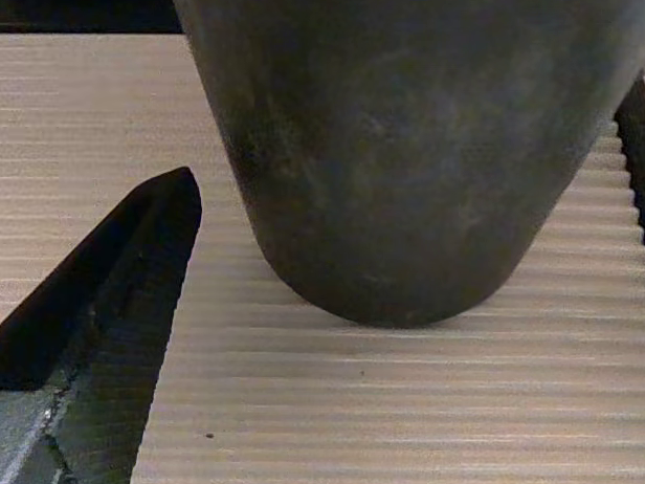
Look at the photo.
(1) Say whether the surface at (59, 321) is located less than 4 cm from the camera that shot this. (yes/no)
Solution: No.
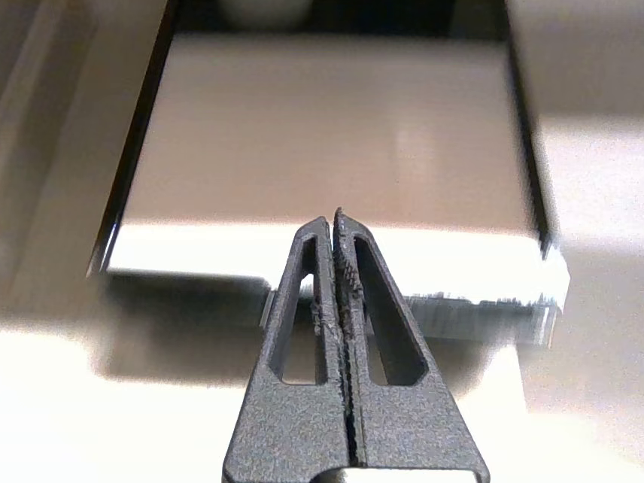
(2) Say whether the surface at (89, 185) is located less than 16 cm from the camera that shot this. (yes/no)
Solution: No.
